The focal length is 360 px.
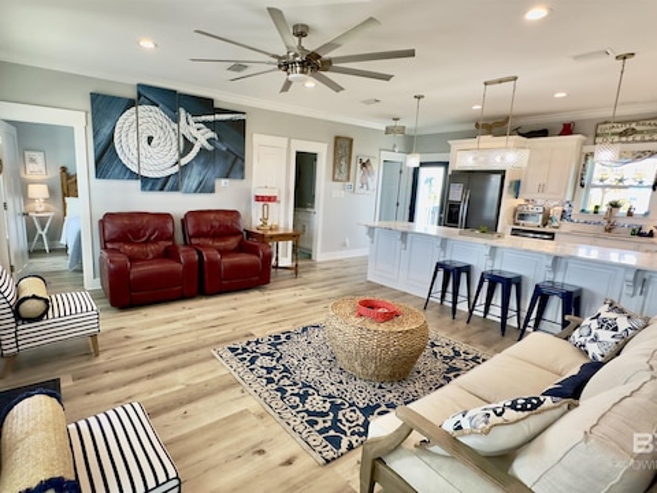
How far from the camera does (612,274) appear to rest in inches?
137

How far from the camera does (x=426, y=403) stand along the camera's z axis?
1.76 m

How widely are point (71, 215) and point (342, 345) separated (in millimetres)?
5084

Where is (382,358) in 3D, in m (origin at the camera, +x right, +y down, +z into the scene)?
(0.34, 0.75, 2.48)

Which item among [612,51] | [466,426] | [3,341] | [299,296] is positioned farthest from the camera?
[299,296]

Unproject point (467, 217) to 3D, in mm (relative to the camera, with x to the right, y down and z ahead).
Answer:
(2357, -510, 6591)

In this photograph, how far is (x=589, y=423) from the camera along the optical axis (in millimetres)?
1083

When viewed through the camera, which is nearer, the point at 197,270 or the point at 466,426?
the point at 466,426

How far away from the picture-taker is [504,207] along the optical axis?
626 cm

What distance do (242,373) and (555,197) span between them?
5542 millimetres

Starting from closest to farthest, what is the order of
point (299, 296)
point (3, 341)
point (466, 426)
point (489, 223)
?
point (466, 426) < point (3, 341) < point (299, 296) < point (489, 223)

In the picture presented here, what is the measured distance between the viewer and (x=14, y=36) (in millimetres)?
2835

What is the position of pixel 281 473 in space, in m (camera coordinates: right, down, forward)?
(-0.25, 1.14, 1.78)

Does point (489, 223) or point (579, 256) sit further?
point (489, 223)

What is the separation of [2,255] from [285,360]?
320cm

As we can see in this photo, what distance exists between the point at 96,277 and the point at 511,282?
472 centimetres

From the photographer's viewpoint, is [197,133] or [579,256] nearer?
[579,256]

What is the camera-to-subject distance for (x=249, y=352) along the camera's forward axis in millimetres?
2900

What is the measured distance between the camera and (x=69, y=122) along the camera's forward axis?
3726 millimetres

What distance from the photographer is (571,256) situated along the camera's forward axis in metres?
3.53

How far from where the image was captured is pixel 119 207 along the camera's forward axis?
422cm

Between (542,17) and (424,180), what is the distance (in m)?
5.16

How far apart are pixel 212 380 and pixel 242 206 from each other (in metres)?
3.36
